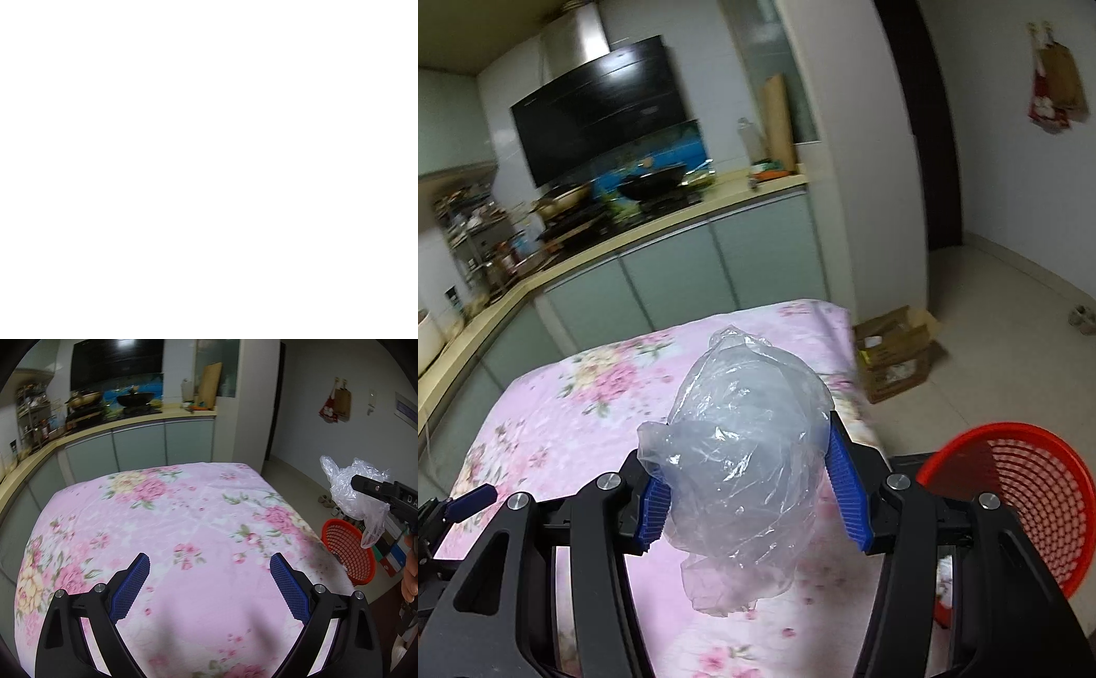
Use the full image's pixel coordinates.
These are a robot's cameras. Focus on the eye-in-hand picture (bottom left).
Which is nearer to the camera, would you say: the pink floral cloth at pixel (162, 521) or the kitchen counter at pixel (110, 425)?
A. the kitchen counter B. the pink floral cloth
B
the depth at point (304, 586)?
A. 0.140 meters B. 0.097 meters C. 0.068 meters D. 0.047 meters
C
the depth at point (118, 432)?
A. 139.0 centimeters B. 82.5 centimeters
B
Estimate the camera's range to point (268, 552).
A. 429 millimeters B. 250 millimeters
B
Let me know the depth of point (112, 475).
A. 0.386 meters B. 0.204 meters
A
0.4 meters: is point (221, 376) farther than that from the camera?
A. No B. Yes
B
